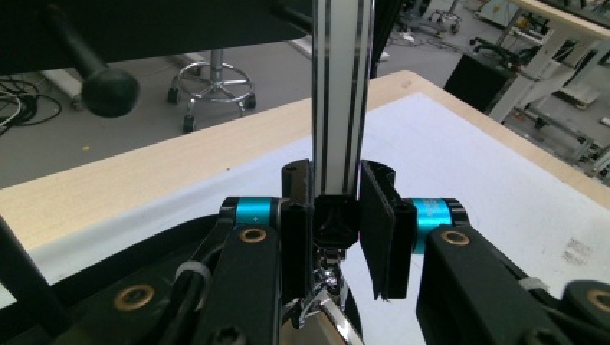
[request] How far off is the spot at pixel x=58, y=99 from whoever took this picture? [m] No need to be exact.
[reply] 1.28 meters.
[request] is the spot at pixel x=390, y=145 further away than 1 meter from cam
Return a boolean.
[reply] False
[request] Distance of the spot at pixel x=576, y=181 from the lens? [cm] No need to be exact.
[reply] 49 centimeters.
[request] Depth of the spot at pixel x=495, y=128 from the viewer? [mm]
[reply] 565 millimeters.
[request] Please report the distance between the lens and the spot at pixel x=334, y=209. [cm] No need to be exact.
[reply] 9 centimeters.
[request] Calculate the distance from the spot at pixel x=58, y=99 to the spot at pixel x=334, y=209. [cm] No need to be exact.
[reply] 160 centimeters.
